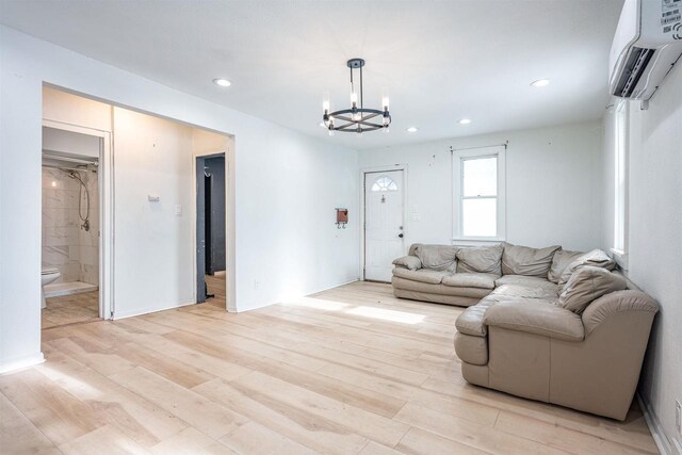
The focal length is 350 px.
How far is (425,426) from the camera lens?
6.50 ft

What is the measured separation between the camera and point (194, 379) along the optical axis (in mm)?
2559

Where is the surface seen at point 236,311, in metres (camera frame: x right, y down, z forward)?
(-1.34, 1.07, 4.42)

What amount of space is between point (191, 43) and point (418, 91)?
222cm

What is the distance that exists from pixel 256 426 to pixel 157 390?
0.88 m

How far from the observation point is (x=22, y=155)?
2.65 meters

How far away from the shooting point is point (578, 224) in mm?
4898

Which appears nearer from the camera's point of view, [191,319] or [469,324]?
[469,324]

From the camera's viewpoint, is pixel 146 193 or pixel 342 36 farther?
pixel 146 193

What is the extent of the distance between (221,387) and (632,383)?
8.38ft

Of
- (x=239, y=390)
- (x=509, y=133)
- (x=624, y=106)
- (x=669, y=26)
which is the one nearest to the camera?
(x=669, y=26)

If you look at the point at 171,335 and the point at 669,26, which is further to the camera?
the point at 171,335

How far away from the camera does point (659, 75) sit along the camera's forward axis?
1.80 meters

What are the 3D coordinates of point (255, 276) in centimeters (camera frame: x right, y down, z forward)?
(-116, 66, 467)

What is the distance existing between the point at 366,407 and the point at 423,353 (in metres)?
1.06

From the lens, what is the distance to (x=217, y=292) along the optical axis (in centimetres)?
570

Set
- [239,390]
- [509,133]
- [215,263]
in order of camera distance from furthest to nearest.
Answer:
[215,263]
[509,133]
[239,390]

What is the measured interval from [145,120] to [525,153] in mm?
5364

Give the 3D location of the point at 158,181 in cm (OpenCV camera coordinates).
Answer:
(-242, -61, 459)

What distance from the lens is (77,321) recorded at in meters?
3.97

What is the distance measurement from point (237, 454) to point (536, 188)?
5157mm

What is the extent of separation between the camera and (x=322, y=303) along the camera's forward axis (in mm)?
4973

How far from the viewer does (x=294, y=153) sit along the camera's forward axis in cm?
536
